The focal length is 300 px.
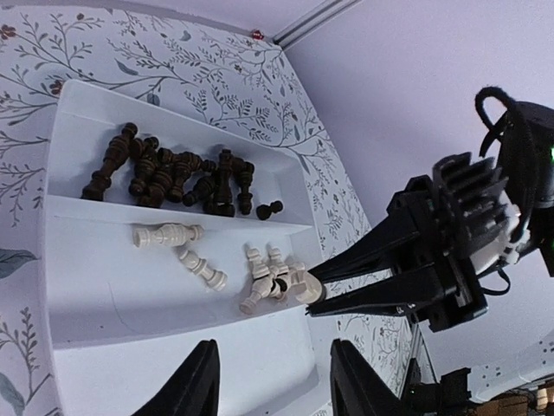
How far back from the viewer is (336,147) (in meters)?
0.609

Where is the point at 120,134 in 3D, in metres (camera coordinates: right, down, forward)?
(-0.120, -0.054, 0.206)

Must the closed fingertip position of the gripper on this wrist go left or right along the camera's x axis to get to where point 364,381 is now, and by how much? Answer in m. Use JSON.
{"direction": "right", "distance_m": 0.023}

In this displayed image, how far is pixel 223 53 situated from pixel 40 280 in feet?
1.155

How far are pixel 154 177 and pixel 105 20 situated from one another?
0.181 meters

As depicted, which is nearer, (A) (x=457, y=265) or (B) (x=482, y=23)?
(A) (x=457, y=265)

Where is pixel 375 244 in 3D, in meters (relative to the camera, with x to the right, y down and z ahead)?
(0.061, 0.025, 0.170)

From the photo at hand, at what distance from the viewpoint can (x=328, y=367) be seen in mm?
289

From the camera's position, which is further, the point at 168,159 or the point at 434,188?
the point at 168,159

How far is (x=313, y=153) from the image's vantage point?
47.1 centimetres

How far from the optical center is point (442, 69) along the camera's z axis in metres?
0.459

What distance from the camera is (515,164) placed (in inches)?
5.93

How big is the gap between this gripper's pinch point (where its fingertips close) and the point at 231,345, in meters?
0.148

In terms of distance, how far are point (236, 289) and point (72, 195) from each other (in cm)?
15.5

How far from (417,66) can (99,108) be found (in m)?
0.539

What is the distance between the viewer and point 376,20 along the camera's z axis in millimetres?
490

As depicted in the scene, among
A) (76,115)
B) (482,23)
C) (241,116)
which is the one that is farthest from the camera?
(482,23)

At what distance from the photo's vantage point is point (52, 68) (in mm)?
170

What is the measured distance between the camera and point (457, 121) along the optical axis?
0.474 meters

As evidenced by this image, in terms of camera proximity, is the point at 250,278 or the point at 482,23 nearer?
the point at 250,278

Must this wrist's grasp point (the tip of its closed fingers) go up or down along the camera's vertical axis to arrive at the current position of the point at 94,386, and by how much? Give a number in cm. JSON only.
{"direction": "down", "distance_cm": 5.7}

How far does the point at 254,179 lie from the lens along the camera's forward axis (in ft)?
1.061

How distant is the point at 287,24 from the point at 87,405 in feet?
2.167

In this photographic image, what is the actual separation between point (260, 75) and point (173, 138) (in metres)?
0.240

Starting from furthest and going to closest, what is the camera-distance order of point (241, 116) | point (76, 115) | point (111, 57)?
point (241, 116) → point (111, 57) → point (76, 115)

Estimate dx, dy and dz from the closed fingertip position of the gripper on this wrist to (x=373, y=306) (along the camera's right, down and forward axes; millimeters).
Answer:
(58, 9, 67)

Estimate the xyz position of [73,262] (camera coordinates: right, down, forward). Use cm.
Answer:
(-12.4, 3.6, 15.1)
